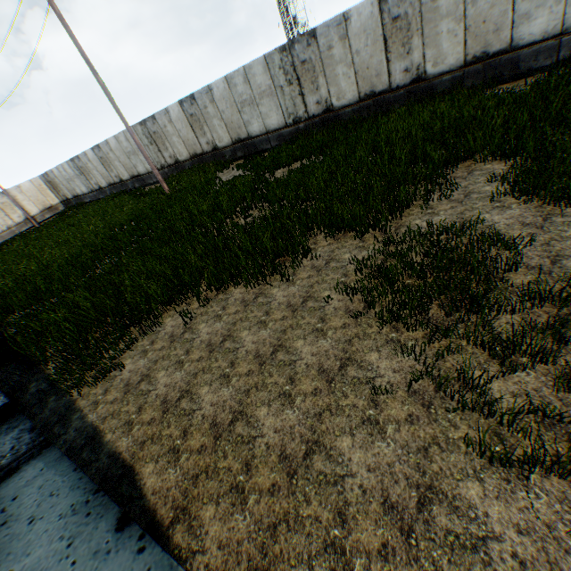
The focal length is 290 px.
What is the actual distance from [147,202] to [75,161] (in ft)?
51.0

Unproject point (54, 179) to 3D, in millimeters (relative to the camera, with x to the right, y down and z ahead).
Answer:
(-22530, -10328, 27891)

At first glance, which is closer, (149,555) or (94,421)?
(149,555)

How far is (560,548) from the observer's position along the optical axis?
5.80 feet

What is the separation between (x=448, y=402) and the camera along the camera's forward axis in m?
2.63

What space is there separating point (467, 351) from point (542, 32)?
1158cm

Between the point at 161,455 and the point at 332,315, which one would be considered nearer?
the point at 161,455

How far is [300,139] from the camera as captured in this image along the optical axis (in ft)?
41.8

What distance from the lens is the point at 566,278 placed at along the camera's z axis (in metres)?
3.11

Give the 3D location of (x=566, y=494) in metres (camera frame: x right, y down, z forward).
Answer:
(1.90, 1.42, 1.93)

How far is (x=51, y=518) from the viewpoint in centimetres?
301

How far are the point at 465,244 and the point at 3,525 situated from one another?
21.6ft

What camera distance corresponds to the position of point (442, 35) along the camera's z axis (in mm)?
9539

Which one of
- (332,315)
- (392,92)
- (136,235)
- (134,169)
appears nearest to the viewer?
(332,315)

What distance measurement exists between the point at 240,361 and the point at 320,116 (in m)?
12.7

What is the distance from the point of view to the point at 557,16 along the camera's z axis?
27.1 ft

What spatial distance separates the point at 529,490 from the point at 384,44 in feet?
43.7

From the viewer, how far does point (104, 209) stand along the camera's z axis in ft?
54.6

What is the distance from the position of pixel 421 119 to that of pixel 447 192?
4.71m

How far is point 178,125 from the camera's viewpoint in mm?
16859

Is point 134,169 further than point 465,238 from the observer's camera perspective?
Yes

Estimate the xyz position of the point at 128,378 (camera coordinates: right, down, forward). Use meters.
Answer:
(-2.51, 1.50, 4.58)

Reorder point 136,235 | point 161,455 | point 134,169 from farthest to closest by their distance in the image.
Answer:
point 134,169
point 136,235
point 161,455
